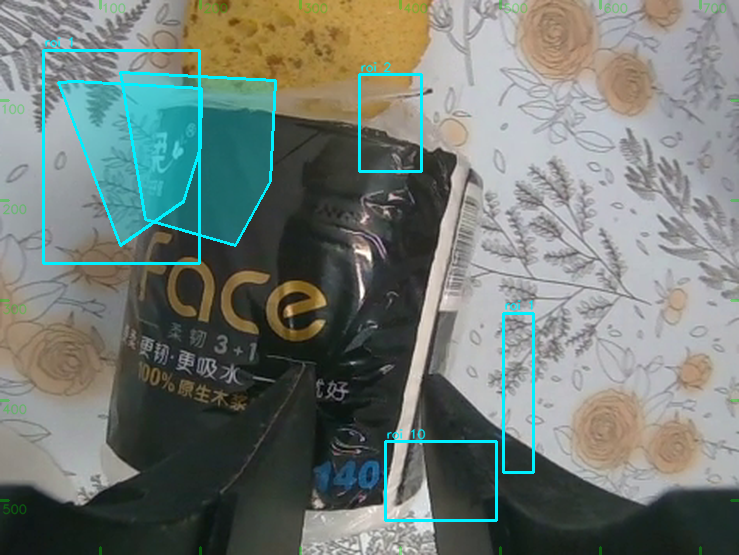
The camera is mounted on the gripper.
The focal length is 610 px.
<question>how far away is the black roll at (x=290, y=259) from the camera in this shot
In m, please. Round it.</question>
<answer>0.15</answer>
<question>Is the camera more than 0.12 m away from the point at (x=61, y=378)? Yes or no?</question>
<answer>yes</answer>
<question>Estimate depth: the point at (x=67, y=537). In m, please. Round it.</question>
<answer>0.04</answer>
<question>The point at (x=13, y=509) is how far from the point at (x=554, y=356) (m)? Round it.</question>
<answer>0.27</answer>
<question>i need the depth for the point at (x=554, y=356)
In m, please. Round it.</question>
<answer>0.28</answer>
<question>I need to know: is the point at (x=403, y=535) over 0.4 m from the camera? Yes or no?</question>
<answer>no</answer>
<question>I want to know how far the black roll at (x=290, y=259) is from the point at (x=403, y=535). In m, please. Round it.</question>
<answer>0.17</answer>
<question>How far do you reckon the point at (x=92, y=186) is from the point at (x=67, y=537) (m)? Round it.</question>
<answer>0.21</answer>
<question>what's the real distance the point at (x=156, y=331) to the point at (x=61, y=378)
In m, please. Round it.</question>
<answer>0.10</answer>
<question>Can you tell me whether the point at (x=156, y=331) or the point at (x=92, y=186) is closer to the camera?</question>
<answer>point at (x=156, y=331)</answer>
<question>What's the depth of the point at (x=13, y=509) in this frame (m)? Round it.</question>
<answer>0.03</answer>
